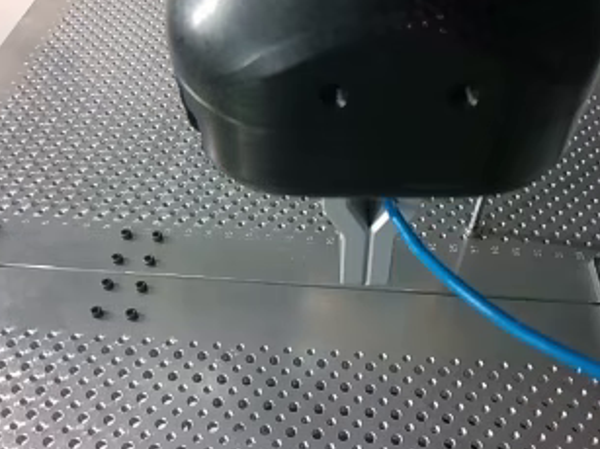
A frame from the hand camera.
Q1. Which is nearest the camera out of point (x=315, y=346) and point (x=561, y=227)?
A1. Point (x=315, y=346)

Q2. Give me the depth of point (x=55, y=328).
A2. Approximately 514 mm

Q3. Judging from the image, how far is point (x=579, y=133) from point (x=315, y=346)?
A3. Approximately 416 mm

